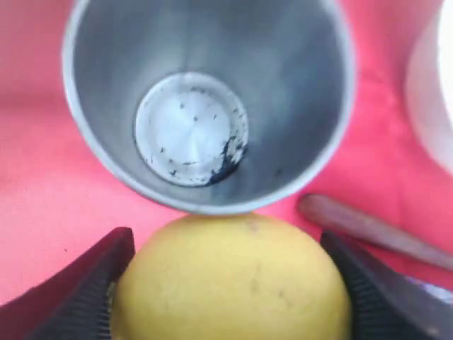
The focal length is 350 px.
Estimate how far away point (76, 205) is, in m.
0.155
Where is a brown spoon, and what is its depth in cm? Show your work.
Pixel: (368, 227)
Opposite edges: (372, 244), (382, 219)
Span in pixels = √((382 − 372)² + (244 − 219)²) = 27 px
True span ≈ 1.3 cm
Depth = focal length × true span / span in pixels = 350 × 1.3 / 27 = 16.9 cm
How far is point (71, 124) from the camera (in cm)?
15.7
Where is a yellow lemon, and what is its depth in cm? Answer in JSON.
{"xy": [230, 284], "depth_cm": 7.9}
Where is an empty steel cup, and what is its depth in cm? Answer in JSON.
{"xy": [206, 106], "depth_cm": 16.9}
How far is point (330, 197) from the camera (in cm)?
17.4
